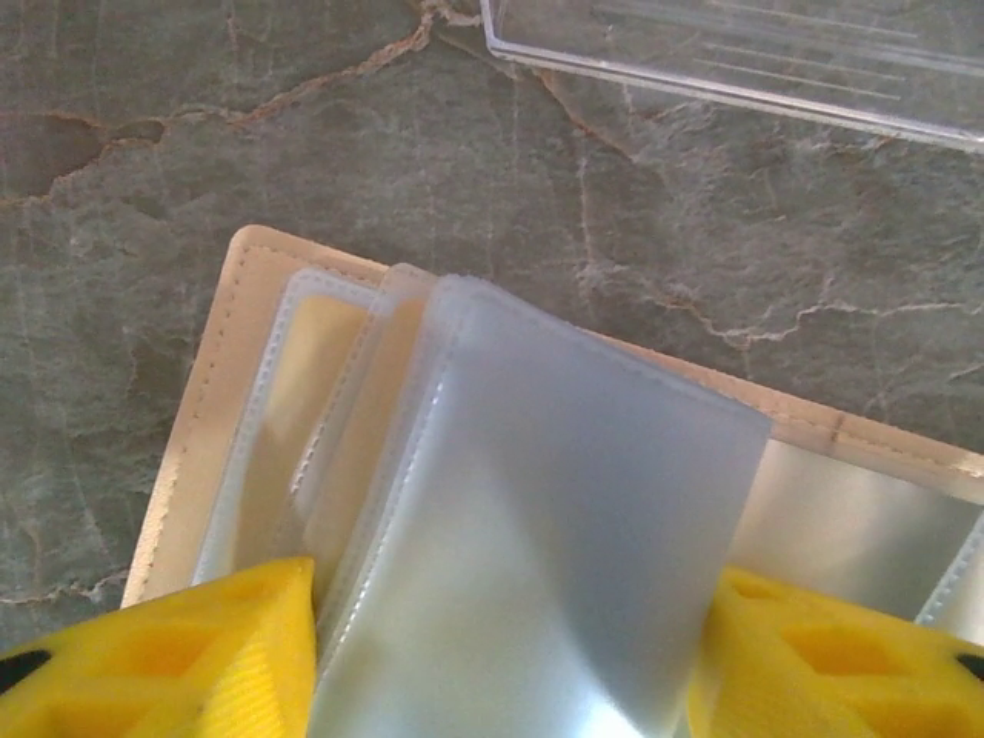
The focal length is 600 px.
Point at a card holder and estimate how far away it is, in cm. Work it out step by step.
Location: (538, 546)
Opposite edges: (366, 498), (704, 607)
Span in pixels = √((704 - 366)² + (607 - 498)²) = 355 px
Physical span ≈ 5.4 cm
Depth = focal length × physical span / span in pixels = 600 × 5.4 / 355 = 9.1 cm
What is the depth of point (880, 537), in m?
0.091
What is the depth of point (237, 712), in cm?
6.6
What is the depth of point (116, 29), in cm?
11.3
